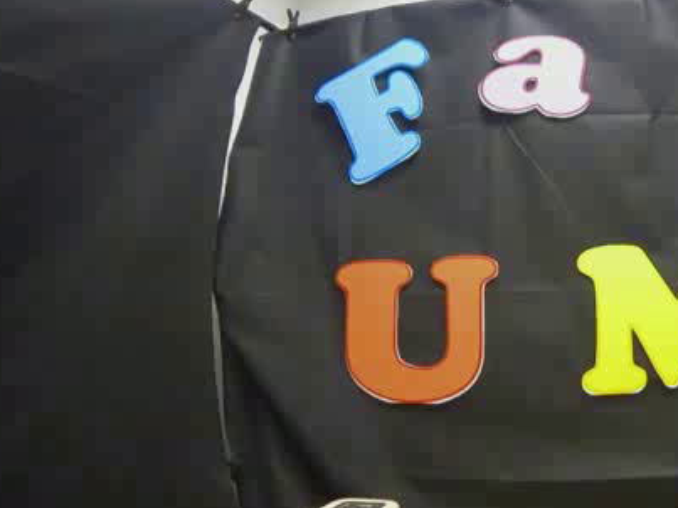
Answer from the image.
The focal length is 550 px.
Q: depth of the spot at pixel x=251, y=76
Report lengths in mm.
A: 1245mm
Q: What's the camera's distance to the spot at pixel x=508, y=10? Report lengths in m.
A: 1.034m
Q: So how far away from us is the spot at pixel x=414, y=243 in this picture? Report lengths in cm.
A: 98.3cm
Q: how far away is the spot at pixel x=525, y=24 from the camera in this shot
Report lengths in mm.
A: 1006mm
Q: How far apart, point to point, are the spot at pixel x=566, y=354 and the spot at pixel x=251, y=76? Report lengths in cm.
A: 100.4cm
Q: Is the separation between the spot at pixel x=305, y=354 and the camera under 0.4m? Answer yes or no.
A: No
